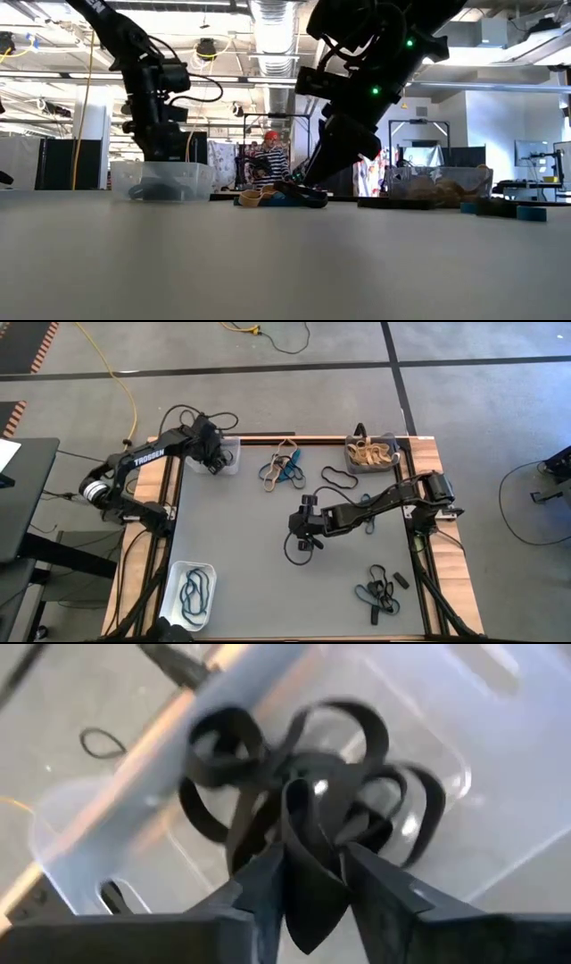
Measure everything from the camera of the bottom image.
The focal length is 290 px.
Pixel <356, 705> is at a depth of 0.162 meters.
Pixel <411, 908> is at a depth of 0.060 meters.
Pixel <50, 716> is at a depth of 1.228 meters.
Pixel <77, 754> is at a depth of 1.203 meters.
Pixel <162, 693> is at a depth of 1.129 meters.
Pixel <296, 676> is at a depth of 0.184 meters.
